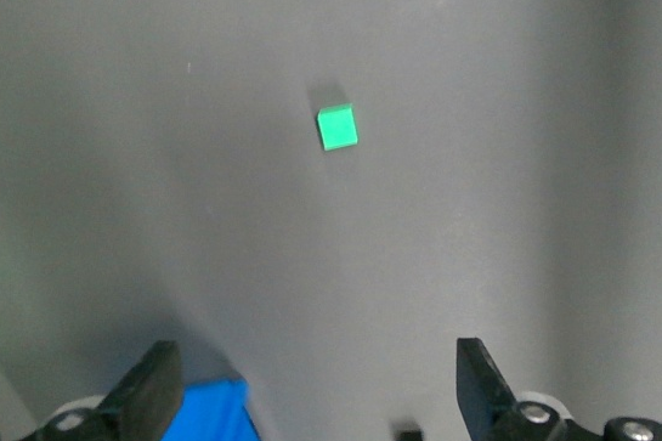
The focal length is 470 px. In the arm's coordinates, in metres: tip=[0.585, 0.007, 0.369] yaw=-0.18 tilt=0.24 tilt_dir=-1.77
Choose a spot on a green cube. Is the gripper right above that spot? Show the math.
Green cube: pixel (337, 119)
Where the gripper would land: (340, 145)
Gap right in the image ≈ -0.003 m
Gap up in the image ≈ 0.027 m
Image right, in the arm's axes = (cos(yaw), sin(yaw)) = (cos(-0.18), sin(-0.18)) = (0.984, -0.179)
Image up, in the arm's axes = (-sin(yaw), cos(yaw)) = (0.179, 0.984)
Move = gap right · image right + gap up · image up = -0.003 · (0.984, -0.179) + 0.027 · (0.179, 0.984) = (0.002, 0.027) m
Goal = tip + move = (0.585, 0.007) + (0.002, 0.027) = (0.587, 0.034) m
Length of the move = √(0.002² + 0.027²) = 0.027 m
Lined up (within 0.02 m)? 0.027 ≥ 0.02, so no
